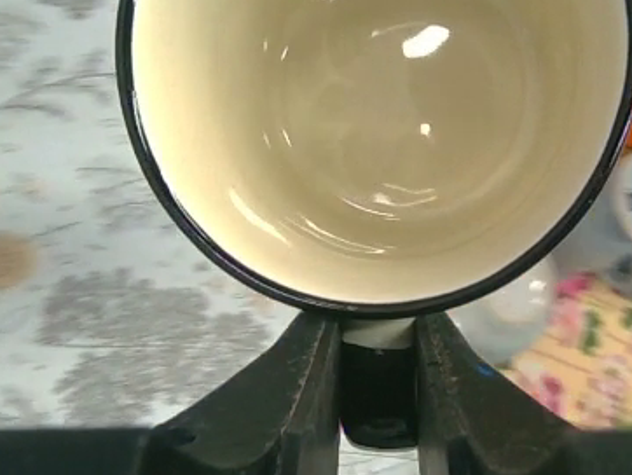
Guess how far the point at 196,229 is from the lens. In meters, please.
about 0.121 m
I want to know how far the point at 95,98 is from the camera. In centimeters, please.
about 40.3 cm
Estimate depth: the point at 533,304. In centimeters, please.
about 39.4 cm
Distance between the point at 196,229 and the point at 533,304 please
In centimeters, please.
about 31.4 cm
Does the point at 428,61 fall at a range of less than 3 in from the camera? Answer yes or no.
no
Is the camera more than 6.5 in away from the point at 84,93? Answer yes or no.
yes
